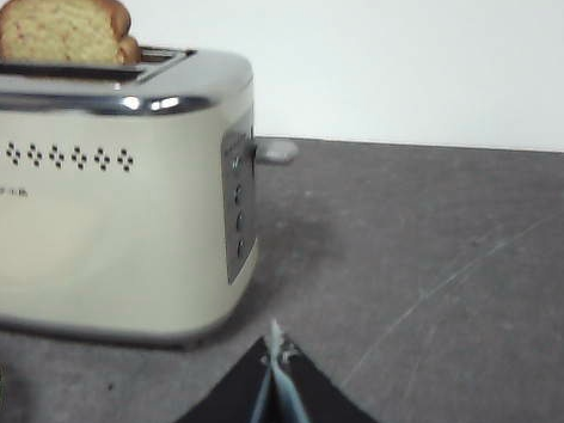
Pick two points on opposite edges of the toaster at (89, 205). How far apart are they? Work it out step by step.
True size ≈ 17.8 cm
Opposite edges: (89, 66), (89, 335)
Apparent size = 335 - 66 = 269 px
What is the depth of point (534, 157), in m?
0.721
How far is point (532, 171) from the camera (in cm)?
67.7
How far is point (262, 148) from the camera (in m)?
0.385
